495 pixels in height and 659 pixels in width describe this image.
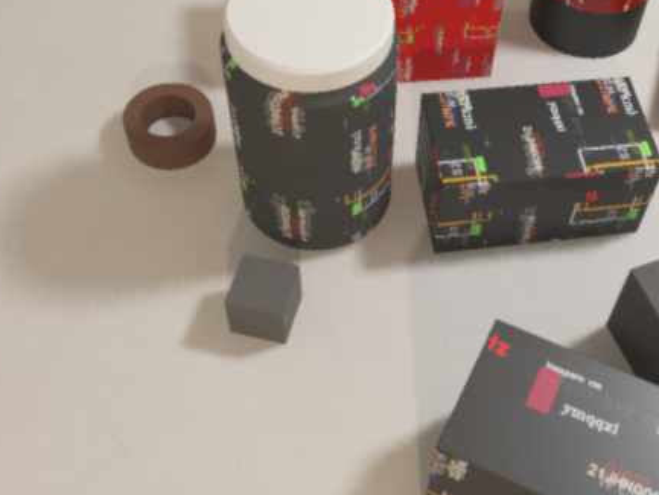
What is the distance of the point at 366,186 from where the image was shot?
1.629 ft

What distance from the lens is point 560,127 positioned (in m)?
0.504

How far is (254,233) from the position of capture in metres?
0.544

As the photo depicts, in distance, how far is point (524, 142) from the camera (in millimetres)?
499

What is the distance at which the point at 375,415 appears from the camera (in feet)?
1.575

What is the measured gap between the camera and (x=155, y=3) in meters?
0.651

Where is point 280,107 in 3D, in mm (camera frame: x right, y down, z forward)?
(-22, -64, 436)

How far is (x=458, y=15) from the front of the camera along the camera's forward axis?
56.4 centimetres

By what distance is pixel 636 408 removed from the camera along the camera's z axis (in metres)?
0.388

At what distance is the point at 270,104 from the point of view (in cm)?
43.8
